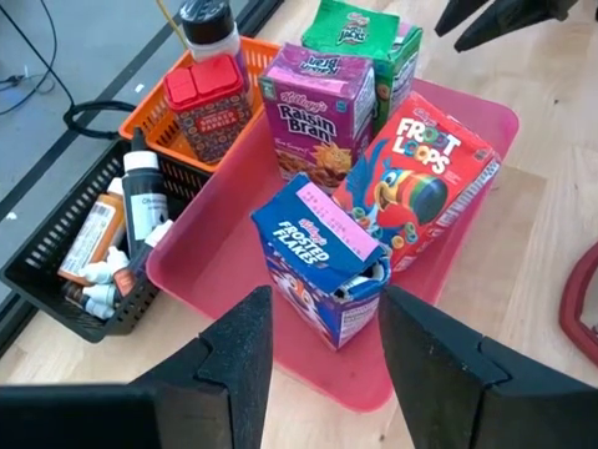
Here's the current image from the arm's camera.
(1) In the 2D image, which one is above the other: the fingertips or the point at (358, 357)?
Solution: the fingertips
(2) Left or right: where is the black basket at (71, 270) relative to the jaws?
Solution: left
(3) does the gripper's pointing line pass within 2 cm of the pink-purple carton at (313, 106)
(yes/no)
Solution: no
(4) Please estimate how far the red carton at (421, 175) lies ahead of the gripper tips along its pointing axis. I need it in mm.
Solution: 174 mm
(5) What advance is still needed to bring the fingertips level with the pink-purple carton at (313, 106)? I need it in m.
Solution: 0.193 m
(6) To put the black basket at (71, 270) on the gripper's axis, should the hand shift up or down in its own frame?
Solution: down
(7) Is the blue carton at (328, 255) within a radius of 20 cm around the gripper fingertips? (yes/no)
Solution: yes
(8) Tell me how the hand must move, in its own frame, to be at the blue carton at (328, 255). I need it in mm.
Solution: 12 mm to the right; 31 mm down; 100 mm forward
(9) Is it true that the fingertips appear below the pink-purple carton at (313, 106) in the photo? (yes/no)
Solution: yes
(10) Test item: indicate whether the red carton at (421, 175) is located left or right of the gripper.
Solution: right
